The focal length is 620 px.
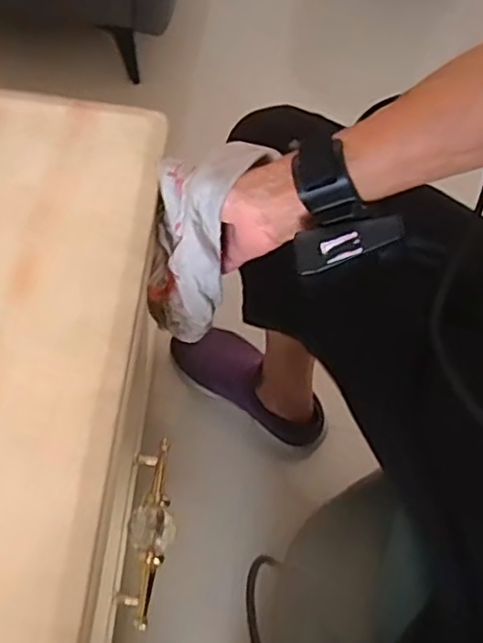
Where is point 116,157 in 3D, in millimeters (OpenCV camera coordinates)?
(-105, -137, 499)

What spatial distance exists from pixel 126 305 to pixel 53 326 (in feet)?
0.177

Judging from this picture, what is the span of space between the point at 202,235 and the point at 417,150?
162mm

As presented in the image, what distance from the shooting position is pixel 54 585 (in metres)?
0.368

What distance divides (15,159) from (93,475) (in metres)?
0.262

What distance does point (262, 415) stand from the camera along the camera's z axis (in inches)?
32.70

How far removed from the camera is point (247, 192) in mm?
430

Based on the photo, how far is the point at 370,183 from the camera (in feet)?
1.331

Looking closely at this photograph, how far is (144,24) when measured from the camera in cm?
102.7

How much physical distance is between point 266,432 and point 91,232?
46.8 centimetres

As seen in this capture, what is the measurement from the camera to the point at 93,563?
14.91 inches

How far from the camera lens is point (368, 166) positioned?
0.398m

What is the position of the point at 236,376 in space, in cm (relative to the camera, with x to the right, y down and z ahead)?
(-1.1, 6.7, 82.2)

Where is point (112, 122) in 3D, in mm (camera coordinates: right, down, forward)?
(-110, -170, 506)

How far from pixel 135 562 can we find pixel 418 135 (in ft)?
1.525

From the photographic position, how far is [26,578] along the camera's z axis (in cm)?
36.7

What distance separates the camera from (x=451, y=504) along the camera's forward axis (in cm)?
42.2

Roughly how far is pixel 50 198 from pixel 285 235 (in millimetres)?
189
